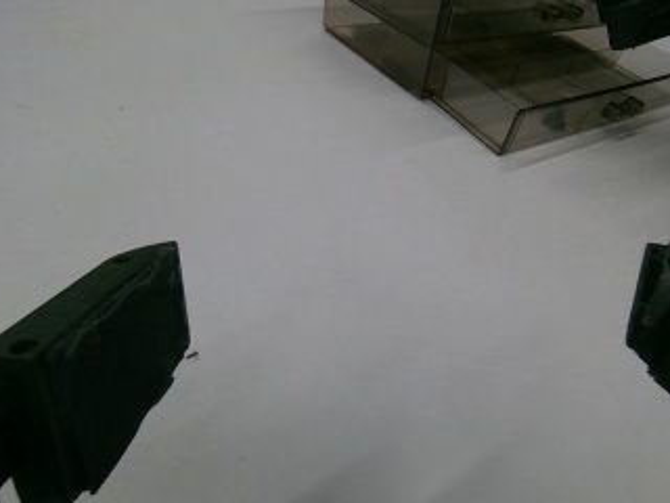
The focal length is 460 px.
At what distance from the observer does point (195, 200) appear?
213 millimetres

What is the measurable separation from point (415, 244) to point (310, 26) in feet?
0.870

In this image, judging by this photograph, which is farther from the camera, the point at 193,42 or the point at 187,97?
the point at 193,42

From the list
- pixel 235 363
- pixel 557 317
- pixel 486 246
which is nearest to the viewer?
pixel 235 363

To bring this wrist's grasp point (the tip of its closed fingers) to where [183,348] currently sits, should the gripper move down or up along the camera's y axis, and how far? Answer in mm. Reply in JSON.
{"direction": "down", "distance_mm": 17}

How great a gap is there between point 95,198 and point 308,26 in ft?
0.840

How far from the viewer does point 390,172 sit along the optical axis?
0.244 meters

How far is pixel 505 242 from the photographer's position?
0.698 feet

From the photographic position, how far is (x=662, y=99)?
1.109 feet

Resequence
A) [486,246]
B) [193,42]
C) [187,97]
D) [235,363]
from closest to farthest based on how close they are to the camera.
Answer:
[235,363]
[486,246]
[187,97]
[193,42]

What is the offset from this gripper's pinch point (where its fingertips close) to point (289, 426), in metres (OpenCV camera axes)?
(-0.034, 0.052, 0.032)

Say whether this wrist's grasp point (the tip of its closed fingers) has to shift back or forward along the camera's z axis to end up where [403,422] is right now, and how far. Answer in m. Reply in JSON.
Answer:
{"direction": "forward", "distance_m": 0.035}

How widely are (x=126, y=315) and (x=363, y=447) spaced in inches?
3.61

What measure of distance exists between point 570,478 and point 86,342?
5.59 inches

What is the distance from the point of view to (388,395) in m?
0.152

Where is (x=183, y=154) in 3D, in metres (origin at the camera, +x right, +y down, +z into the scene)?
(-0.076, -0.049, 0.237)

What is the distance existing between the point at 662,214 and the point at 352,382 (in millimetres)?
211

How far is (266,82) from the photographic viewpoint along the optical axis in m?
0.303

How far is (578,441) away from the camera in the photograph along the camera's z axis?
14.5 cm

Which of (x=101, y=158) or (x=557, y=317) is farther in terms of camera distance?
(x=101, y=158)

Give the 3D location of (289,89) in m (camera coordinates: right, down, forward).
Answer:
(-0.029, -0.106, 0.300)

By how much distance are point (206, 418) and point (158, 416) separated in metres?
0.014

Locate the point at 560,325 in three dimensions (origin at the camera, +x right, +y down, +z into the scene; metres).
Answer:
(0.093, 0.031, 0.179)

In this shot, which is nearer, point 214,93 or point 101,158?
point 101,158

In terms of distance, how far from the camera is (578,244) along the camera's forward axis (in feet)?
0.710

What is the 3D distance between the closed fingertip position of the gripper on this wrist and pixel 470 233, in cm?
11.4

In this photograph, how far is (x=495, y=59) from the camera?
0.316m
